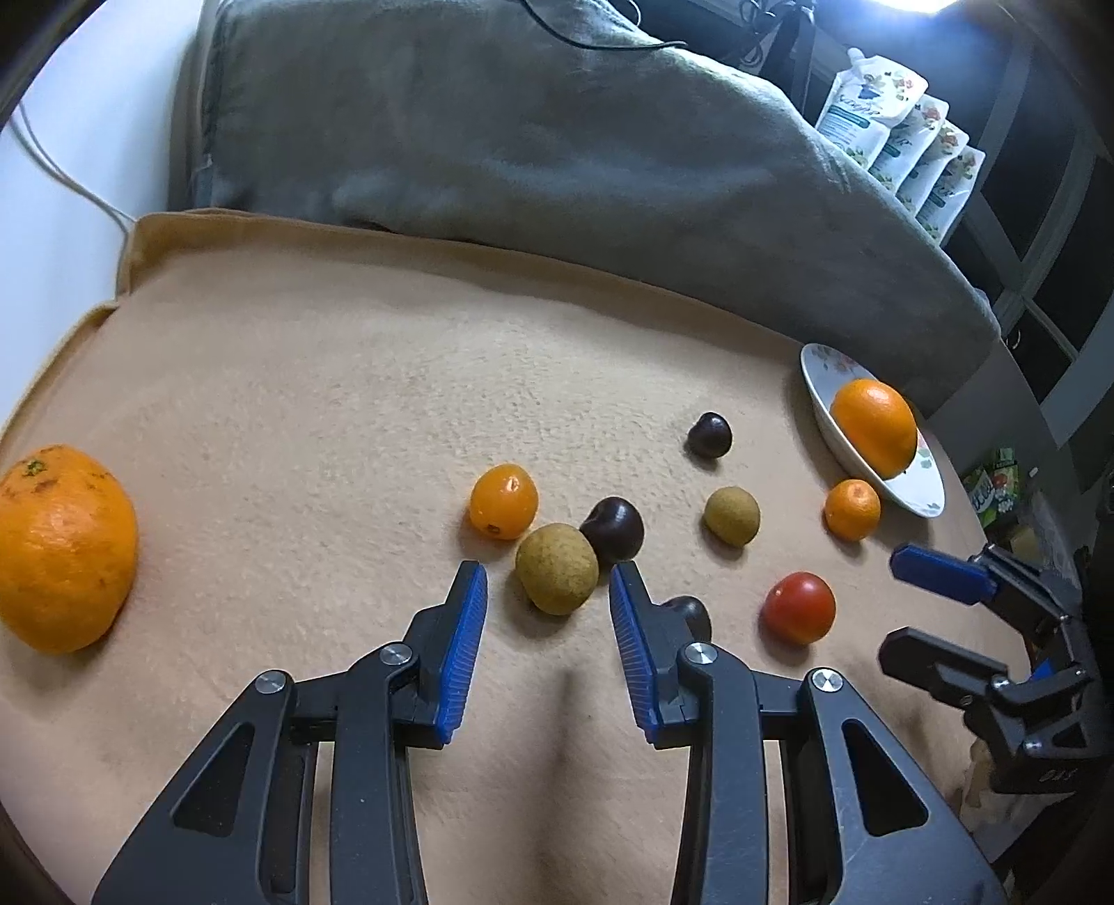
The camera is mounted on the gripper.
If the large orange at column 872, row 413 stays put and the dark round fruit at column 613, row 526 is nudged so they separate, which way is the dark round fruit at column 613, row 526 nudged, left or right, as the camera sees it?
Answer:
Left.
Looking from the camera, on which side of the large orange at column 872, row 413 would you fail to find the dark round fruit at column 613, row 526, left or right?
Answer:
Right.
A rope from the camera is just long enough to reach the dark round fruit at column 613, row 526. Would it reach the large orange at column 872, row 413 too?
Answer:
No.
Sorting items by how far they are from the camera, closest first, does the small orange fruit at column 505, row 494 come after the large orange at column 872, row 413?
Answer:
No.
